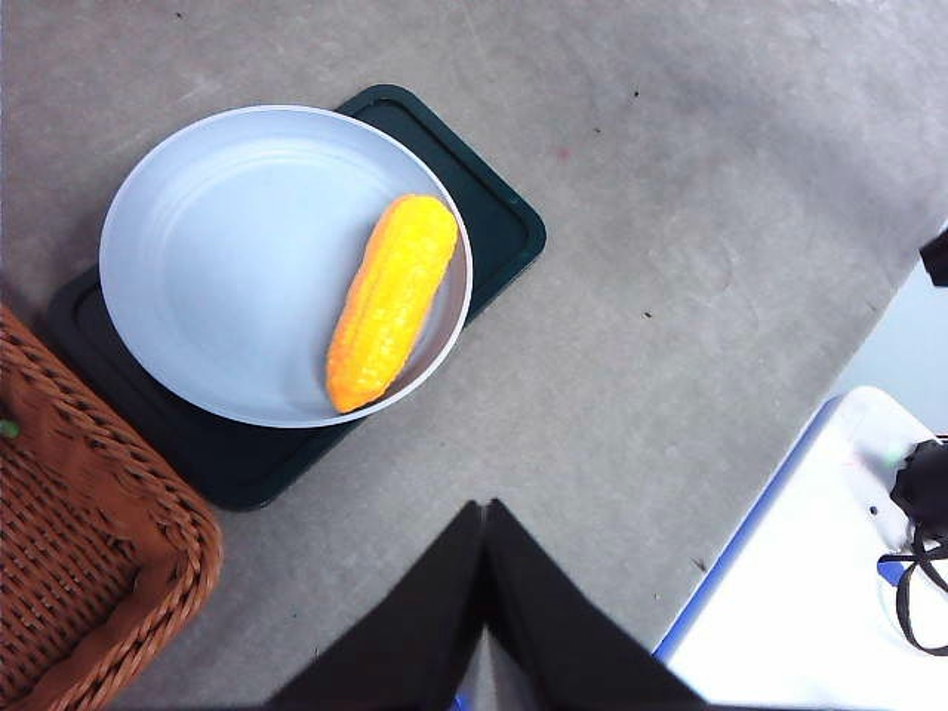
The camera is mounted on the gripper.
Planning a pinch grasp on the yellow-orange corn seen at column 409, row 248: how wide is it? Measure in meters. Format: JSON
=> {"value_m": 0.044}
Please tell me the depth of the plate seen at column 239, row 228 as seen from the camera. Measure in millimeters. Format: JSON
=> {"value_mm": 407}
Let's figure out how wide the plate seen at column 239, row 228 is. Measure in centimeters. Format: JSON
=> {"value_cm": 19.9}
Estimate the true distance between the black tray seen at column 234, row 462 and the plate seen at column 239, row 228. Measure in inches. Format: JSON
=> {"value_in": 5.6}
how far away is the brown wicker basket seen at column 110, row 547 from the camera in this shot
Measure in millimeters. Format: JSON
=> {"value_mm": 332}
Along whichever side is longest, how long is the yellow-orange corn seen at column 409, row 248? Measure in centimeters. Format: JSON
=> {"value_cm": 13.3}
